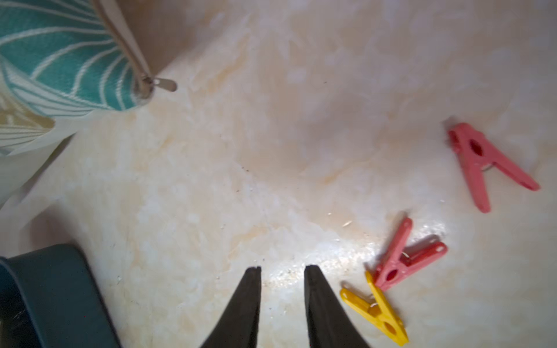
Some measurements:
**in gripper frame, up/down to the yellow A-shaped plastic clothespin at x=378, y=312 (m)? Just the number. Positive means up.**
-0.078

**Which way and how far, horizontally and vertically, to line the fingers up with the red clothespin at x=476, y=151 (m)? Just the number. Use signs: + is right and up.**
(0.125, 0.041)

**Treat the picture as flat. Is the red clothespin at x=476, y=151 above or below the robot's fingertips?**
above

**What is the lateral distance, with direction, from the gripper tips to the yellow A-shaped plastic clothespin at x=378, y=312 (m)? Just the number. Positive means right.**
0.074

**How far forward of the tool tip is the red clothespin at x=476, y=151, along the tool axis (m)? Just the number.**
0.060

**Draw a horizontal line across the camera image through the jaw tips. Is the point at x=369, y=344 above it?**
no

